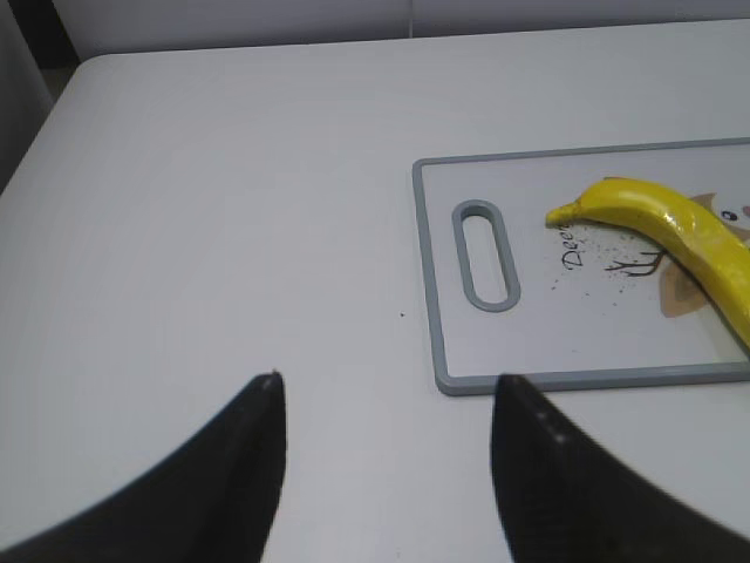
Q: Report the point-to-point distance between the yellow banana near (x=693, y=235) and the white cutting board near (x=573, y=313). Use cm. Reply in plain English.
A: Best guess: 9.9 cm.
